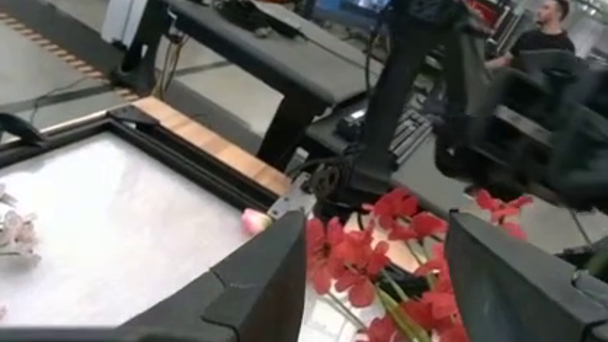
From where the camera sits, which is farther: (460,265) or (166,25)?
(166,25)

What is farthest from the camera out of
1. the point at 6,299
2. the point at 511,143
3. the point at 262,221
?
the point at 262,221

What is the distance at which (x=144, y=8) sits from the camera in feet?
9.14

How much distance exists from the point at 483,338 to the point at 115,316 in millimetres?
458

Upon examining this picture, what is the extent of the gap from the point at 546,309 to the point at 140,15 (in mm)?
3357

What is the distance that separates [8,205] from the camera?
492mm

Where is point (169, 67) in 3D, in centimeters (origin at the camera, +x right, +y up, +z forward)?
(-34.4, 26.7, 122.7)

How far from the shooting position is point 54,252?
50.8 cm

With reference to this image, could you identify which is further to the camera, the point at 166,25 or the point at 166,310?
the point at 166,25

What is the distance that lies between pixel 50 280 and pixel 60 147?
9.41 inches

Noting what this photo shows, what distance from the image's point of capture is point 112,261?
0.53m

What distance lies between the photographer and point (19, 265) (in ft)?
1.57

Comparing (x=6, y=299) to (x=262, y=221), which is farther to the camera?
(x=262, y=221)

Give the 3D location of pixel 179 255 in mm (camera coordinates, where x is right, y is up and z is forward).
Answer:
(-149, -101, 585)

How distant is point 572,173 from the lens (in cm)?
30.2

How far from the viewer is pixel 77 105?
2420mm

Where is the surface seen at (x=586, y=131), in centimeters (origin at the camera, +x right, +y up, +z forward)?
(18.9, 2.6, 30.0)

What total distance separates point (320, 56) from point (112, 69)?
2.16m

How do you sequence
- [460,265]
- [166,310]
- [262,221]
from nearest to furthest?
[166,310], [460,265], [262,221]

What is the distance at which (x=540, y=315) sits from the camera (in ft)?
0.22

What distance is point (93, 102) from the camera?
2.52 m

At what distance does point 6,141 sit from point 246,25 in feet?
1.96

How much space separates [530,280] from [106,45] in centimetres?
347.0
